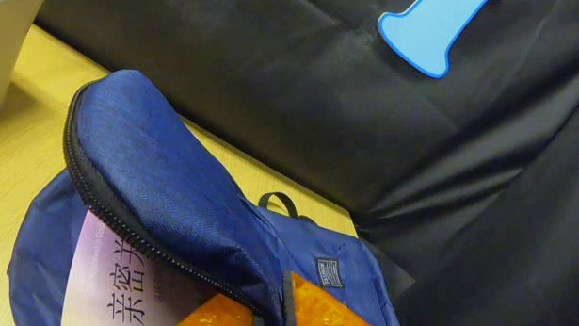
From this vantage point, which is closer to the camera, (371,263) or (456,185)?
(371,263)

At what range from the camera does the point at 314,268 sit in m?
0.296

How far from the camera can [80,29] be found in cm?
39.6

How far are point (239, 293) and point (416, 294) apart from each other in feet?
2.694

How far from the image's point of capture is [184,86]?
1.559ft

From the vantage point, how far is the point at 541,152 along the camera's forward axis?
23.14 inches

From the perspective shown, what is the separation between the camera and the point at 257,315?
0.100 metres

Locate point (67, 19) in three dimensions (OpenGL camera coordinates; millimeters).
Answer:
(-406, 291, -379)

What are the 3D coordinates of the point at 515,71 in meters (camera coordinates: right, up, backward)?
(0.466, 0.204, -0.464)

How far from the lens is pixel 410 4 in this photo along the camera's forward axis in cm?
39.7

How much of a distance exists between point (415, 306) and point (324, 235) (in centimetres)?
60.9

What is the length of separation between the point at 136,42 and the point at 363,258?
0.511 metres

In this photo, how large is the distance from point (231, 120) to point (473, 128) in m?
0.474

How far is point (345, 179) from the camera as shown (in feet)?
1.919

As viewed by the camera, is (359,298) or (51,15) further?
(51,15)

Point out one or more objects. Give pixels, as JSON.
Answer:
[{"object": "blue schoolbag", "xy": [148, 196]}, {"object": "pink book", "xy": [120, 271]}]

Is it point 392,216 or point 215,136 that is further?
point 392,216

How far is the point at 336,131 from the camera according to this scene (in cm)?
52.3
